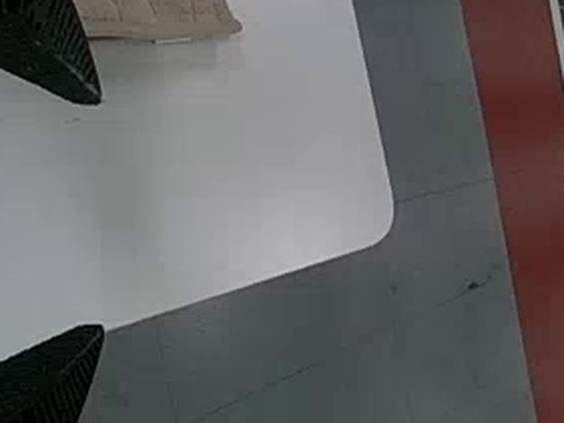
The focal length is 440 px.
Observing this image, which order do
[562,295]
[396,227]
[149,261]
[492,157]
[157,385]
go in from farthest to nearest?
[562,295] → [492,157] → [396,227] → [157,385] → [149,261]

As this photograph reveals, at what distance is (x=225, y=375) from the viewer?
46.92 inches

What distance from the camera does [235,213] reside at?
0.333 m

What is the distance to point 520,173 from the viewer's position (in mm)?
2091

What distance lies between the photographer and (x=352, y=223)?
395mm

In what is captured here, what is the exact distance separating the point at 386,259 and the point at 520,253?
2.904 feet

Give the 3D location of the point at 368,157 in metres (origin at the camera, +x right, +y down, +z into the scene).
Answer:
(0.081, -0.051, 0.413)

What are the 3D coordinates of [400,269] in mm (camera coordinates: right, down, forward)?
(428, 211, 1585)

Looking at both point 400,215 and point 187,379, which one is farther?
point 400,215

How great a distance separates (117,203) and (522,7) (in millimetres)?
2610

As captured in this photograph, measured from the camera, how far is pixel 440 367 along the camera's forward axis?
1.667m

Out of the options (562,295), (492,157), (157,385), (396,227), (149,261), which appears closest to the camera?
(149,261)

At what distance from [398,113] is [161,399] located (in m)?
1.258

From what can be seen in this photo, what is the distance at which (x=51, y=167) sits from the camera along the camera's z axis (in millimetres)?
267

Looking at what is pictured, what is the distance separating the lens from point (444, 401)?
5.455 ft

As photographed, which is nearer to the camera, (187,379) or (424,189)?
(187,379)

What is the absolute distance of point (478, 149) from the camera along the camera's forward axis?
6.276ft

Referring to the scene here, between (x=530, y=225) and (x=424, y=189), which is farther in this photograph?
(x=530, y=225)

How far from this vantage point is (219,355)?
1188 millimetres

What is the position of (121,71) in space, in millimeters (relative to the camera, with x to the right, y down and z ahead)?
(-110, -96, 296)

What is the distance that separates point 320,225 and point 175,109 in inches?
5.99

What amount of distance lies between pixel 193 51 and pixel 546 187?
236.0 centimetres

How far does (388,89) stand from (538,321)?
1357 mm
